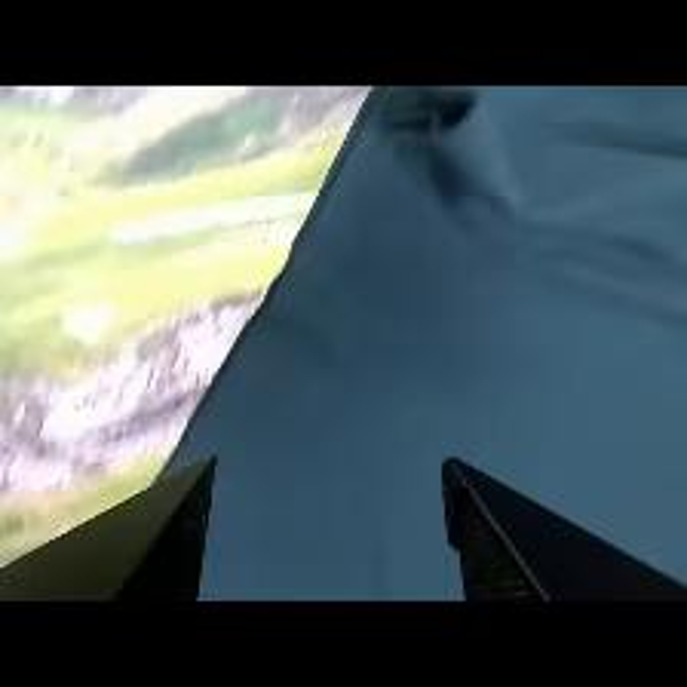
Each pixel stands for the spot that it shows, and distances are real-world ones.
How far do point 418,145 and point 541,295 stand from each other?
96 mm

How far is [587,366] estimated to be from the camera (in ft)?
1.194

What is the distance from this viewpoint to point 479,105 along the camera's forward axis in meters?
0.302

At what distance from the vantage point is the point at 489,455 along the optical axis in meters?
0.360

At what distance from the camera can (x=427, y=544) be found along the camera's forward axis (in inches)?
14.36

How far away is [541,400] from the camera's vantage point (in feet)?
1.184

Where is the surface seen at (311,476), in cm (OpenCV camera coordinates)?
(-0.4, 5.5, 33.3)

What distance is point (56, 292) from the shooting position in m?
0.272

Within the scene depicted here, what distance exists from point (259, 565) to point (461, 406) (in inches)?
4.71

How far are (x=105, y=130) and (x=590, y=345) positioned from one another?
0.796 ft

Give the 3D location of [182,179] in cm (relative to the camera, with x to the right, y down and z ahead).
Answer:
(-5.1, -6.5, 27.4)

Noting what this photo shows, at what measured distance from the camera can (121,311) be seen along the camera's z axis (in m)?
0.282

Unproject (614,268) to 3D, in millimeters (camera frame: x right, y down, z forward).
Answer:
(141, -42, 352)

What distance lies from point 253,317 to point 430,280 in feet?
0.264

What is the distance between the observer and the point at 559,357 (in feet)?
1.173

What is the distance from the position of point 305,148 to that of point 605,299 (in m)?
0.168

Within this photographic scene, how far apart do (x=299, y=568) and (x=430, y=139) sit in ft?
0.659

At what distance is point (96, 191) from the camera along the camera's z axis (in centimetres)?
26.6
